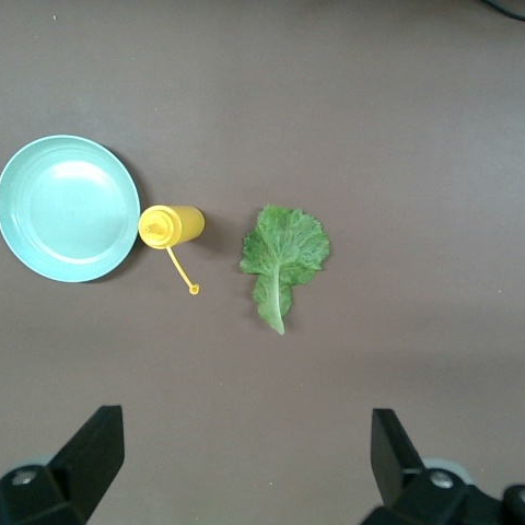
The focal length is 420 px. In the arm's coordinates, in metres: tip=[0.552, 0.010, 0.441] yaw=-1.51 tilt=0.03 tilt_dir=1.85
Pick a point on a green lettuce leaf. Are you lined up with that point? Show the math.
Green lettuce leaf: at (288, 246)
Going straight down, the gripper lands at: (276, 270)
Offset right in the image ≈ 0.016 m
Offset up in the image ≈ 0.032 m
Image right, in the arm's axes = (cos(yaw), sin(yaw)) = (cos(-1.51), sin(-1.51)) = (0.061, -0.998)
Image up, in the arm's axes = (-sin(yaw), cos(yaw)) = (0.998, 0.061)
Move = offset right * image right + offset up * image up = 0.016 * (0.061, -0.998) + 0.032 * (0.998, 0.061) = (0.033, -0.014) m
Goal = tip + move = (0.552, 0.010) + (0.033, -0.014) = (0.585, -0.004) m
Distance to move = sqrt(0.033^2 + (-0.014)^2) = 0.036 m
Lined up (within 0.02 m)? 0.036 >= 0.02, so no
